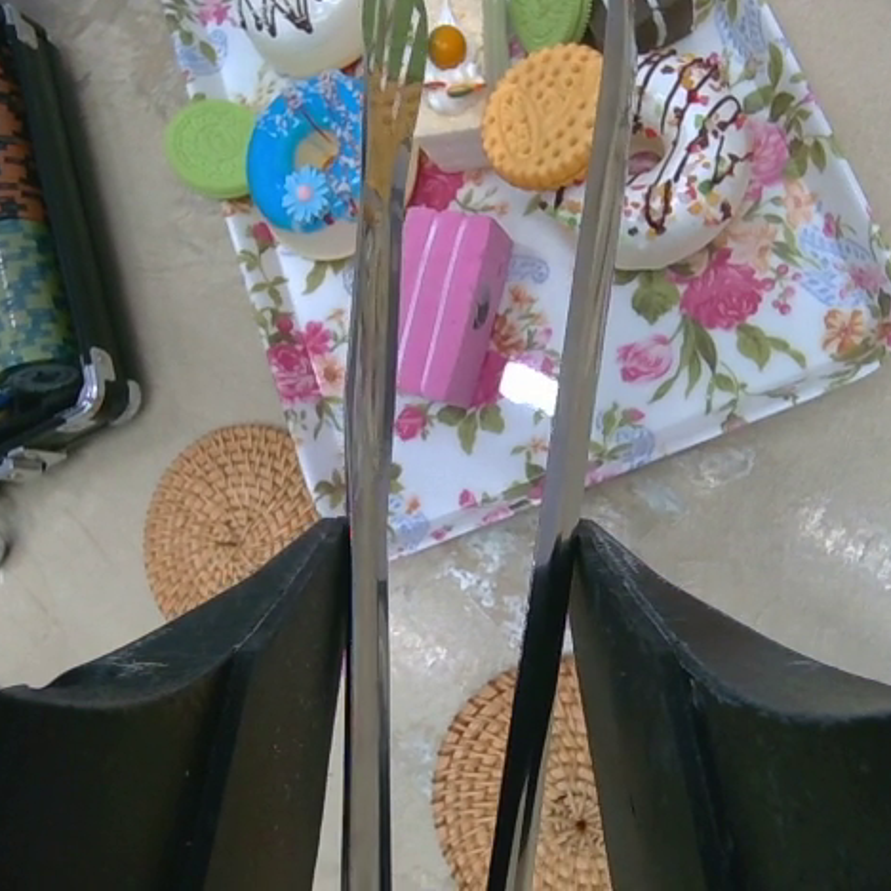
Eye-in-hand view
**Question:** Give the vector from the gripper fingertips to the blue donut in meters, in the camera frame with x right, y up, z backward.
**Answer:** (-0.060, 0.108, -0.122)

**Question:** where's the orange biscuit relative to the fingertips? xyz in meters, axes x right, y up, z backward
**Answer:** (0.024, 0.118, -0.086)

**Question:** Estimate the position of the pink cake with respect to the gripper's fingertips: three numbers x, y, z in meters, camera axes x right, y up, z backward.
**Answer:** (-0.001, 0.083, -0.107)

